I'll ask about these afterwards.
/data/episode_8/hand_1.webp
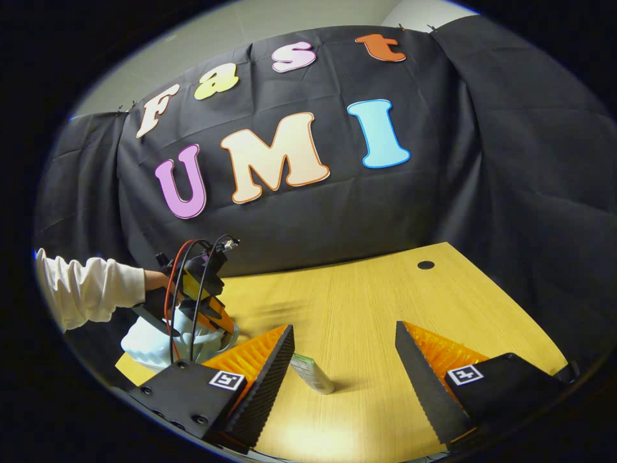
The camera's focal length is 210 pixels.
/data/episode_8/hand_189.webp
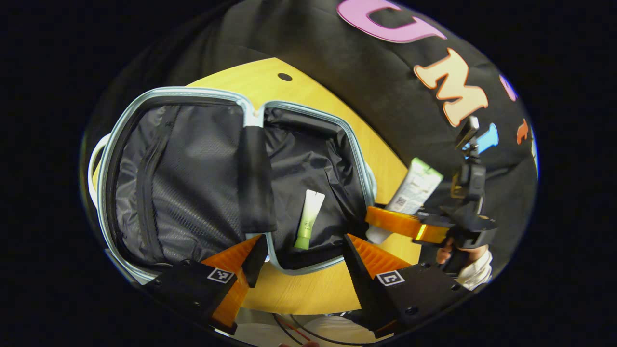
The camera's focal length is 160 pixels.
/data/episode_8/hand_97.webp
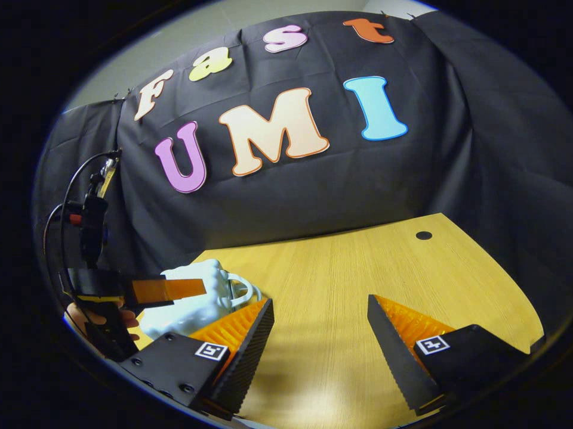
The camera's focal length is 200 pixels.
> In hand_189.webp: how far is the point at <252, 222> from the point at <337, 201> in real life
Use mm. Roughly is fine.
198 millimeters
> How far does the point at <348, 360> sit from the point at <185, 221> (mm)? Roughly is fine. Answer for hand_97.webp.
901 millimeters
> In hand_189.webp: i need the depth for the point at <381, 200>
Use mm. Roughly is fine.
465 millimeters
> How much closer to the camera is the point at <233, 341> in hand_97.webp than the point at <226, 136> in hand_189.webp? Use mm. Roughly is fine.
120 millimeters
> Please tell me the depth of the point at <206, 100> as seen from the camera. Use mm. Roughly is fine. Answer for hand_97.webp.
633 millimeters
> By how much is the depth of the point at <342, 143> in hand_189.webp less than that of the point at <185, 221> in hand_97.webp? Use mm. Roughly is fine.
489 millimeters
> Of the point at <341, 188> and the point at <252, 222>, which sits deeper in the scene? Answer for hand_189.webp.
the point at <341, 188>
